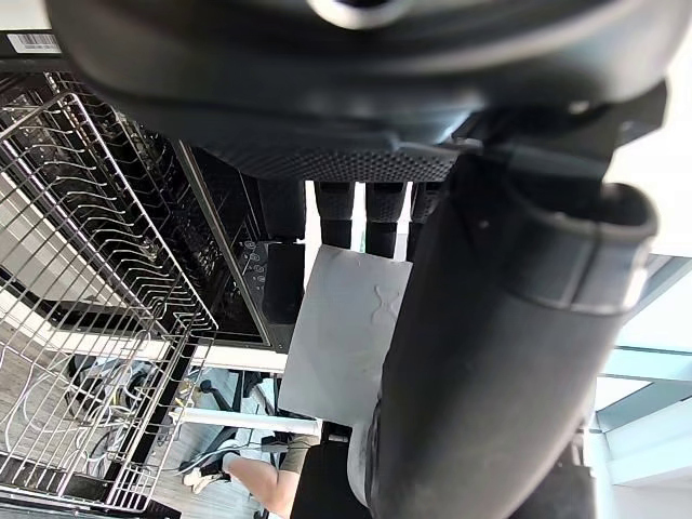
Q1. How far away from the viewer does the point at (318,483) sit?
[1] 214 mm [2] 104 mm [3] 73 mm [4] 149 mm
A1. [2]

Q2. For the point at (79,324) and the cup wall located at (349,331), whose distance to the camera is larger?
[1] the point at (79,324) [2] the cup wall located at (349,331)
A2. [1]

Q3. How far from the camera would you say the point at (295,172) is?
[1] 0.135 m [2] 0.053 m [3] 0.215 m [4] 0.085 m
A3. [4]

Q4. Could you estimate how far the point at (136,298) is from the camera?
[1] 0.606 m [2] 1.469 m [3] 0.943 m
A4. [1]

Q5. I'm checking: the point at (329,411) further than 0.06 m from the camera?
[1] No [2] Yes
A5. [2]

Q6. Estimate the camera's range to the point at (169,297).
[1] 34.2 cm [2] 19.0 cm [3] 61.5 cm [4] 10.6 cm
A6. [3]

